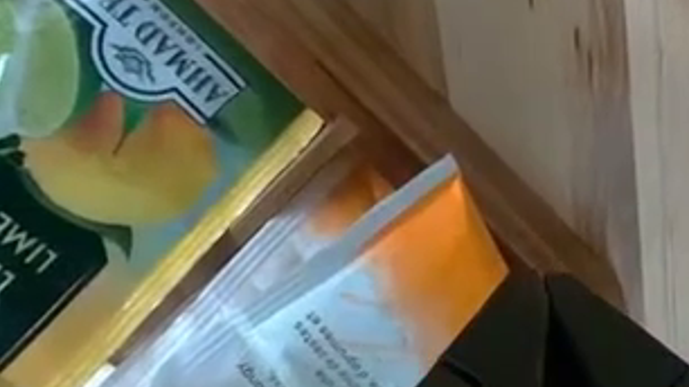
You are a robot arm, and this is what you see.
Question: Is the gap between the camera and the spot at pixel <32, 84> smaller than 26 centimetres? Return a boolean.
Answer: true

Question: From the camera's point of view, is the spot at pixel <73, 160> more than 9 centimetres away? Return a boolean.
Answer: true

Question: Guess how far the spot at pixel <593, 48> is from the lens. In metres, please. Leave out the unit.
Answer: 0.164

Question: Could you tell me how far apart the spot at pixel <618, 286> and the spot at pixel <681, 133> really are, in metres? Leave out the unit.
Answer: 0.044

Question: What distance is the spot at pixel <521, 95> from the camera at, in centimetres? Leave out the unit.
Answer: 17.1

